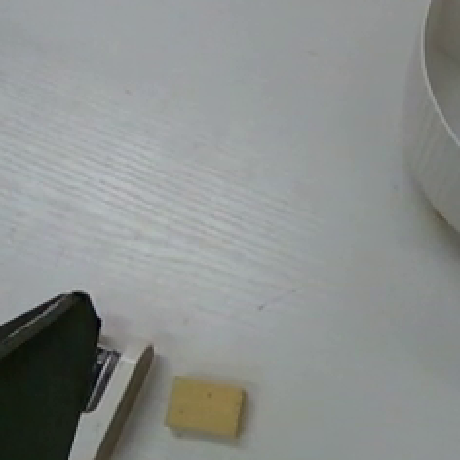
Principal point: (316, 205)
- Locate the tan eraser in 3D relative to the camera. Output x, y, z in centimetres, where the axes are x forward, y left, z up.
= (34.1, 5.0, -9.1)
